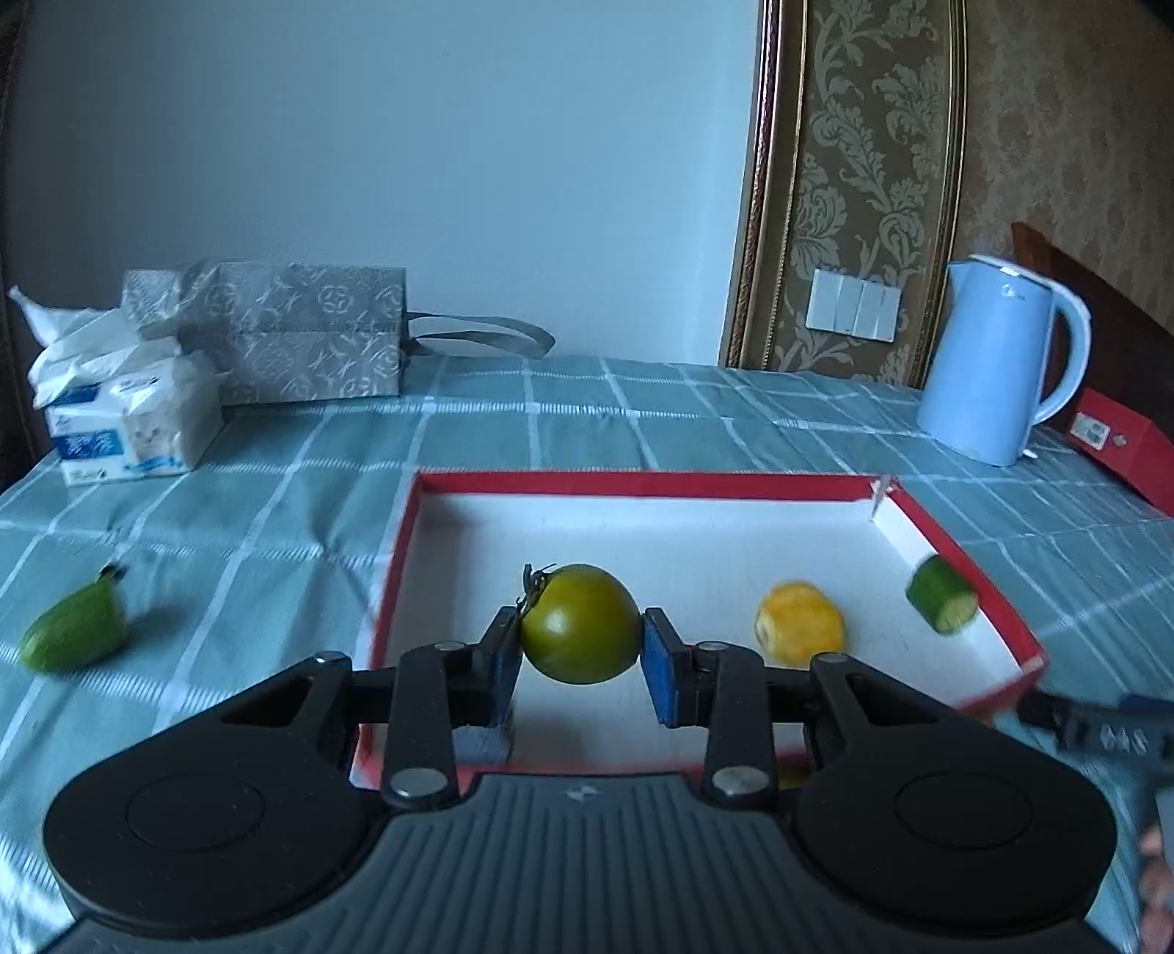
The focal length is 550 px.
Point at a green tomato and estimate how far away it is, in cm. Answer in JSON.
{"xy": [580, 621], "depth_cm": 13.4}
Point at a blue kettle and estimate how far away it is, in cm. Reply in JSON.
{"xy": [980, 402], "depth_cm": 50.2}
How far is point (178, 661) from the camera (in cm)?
19.6
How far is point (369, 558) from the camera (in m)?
0.284
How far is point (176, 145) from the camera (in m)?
0.514
